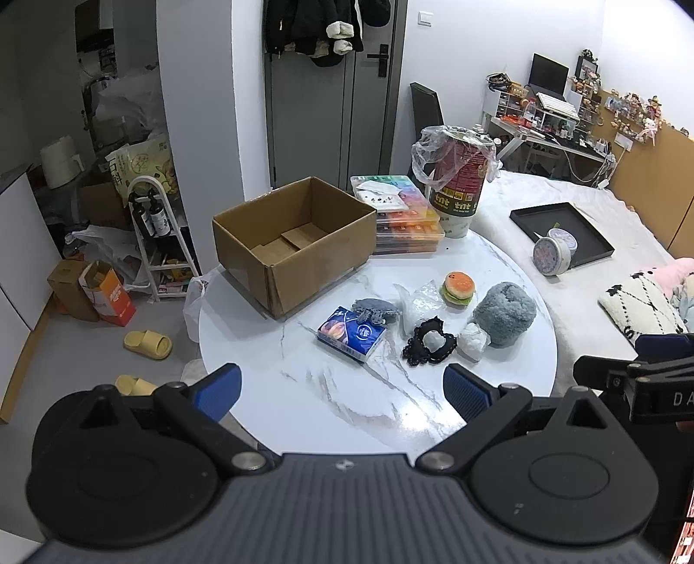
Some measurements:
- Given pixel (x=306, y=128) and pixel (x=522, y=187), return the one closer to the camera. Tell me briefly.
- The nearer one is pixel (x=522, y=187).
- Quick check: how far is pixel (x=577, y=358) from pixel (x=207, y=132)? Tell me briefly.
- Approximately 1331 mm.
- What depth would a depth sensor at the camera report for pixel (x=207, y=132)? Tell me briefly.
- Around 917 mm.
